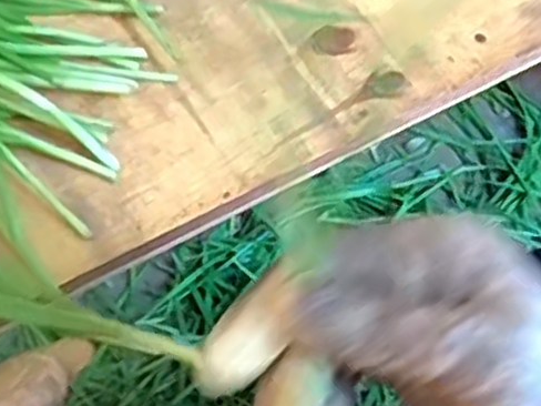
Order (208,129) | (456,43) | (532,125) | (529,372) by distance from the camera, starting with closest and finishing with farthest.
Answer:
(529,372) → (208,129) → (456,43) → (532,125)

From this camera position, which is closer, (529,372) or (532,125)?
(529,372)

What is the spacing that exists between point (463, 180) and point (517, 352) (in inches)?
37.88

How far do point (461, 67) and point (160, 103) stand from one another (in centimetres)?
17.0

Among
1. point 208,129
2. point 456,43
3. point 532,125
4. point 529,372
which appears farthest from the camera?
point 532,125

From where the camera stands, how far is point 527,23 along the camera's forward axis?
49.3 cm

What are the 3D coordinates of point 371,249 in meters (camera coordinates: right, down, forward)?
(0.029, 0.013, 0.240)

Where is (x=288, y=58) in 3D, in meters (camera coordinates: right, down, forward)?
(0.010, -0.080, 0.463)

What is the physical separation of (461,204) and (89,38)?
0.786 m

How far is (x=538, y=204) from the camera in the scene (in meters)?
1.148

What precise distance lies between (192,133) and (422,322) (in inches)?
8.86

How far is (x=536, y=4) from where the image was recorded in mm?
502

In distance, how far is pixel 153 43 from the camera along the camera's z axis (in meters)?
0.455

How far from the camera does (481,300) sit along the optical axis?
0.236 meters

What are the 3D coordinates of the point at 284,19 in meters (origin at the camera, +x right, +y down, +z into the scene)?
(0.007, -0.104, 0.475)

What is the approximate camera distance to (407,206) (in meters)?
1.128

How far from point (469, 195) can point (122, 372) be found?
0.522 metres

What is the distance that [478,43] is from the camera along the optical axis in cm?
48.2

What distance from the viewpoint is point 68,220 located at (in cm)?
39.1

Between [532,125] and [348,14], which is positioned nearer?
[348,14]

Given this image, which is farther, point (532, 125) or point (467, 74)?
point (532, 125)

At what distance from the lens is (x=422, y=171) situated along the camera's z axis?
1174 mm

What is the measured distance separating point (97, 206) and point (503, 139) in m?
0.928
